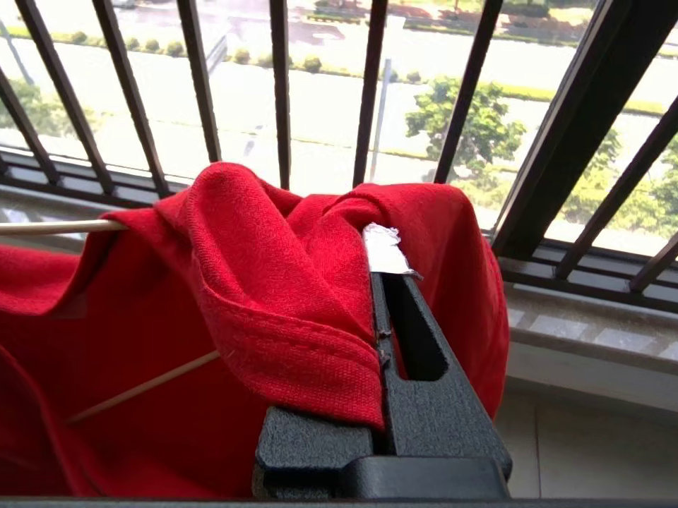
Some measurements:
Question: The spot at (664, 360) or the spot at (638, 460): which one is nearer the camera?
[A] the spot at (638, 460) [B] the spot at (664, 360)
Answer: [B]

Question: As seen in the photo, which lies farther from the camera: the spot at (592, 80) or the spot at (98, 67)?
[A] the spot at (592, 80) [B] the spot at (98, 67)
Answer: [B]

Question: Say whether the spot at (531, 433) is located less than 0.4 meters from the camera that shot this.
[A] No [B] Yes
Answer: [A]

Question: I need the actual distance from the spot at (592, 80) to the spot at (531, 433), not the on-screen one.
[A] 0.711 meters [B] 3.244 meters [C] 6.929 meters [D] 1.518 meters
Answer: [A]

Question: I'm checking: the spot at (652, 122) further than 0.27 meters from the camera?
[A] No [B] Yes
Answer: [B]

